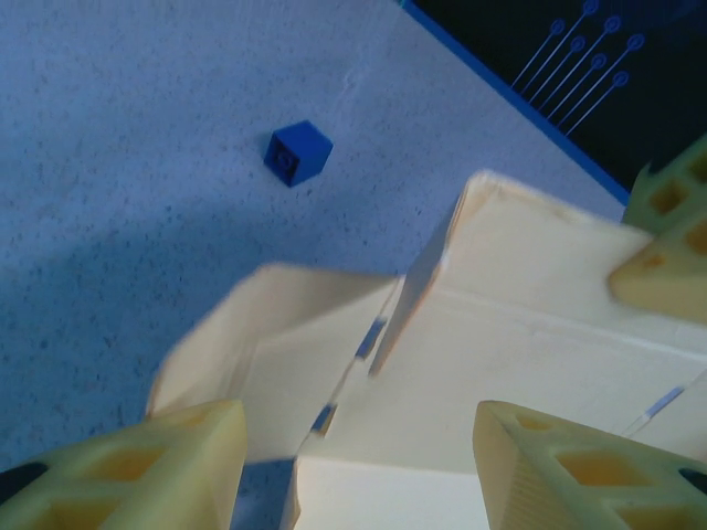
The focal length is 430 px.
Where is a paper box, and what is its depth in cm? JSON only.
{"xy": [504, 314], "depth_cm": 13.9}
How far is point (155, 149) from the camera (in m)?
0.311
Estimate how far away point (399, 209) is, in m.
0.377
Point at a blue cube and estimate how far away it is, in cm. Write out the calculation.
Position in the image: (298, 149)
Edges: (275, 173), (318, 130)
Size in pixels = sqrt((318 - 275)**2 + (173 - 130)**2) = 61 px
True size ~ 4.8 cm
Distance = focal length * true size / size in pixels = 430 * 4.8 / 61 = 33.8 cm
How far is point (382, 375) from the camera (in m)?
0.151
